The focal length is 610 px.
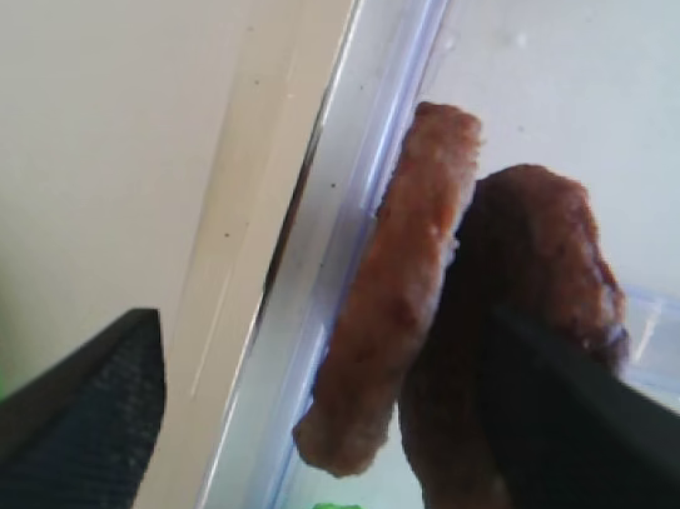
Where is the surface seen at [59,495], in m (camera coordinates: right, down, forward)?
(-0.035, 0.030, 0.079)

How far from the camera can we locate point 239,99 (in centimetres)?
18.3

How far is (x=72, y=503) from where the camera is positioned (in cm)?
8.3

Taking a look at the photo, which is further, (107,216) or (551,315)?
(107,216)

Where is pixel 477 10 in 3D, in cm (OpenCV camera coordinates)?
(4.3, -7.7, 19.0)

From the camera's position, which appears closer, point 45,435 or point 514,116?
point 45,435

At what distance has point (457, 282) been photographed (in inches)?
6.32

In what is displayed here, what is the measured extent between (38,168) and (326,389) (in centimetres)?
11.8

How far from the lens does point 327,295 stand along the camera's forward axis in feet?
0.68

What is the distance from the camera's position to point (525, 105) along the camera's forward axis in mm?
200

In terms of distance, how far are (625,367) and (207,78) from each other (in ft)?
0.44

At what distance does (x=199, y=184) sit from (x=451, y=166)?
9.4 cm

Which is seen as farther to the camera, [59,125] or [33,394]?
[59,125]

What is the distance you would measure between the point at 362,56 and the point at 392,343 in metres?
0.11

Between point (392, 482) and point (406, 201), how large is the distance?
0.474 feet

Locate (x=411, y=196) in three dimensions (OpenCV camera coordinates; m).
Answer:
(0.013, -0.011, 0.115)

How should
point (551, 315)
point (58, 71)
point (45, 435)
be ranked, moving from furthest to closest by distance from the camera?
point (58, 71)
point (551, 315)
point (45, 435)

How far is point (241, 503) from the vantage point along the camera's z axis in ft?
0.71

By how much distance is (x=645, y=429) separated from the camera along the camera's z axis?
0.08m

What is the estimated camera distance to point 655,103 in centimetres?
20.6

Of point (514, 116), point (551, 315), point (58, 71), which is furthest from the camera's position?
point (514, 116)

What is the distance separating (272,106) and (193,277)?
0.06m

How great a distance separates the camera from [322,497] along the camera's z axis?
0.22 m
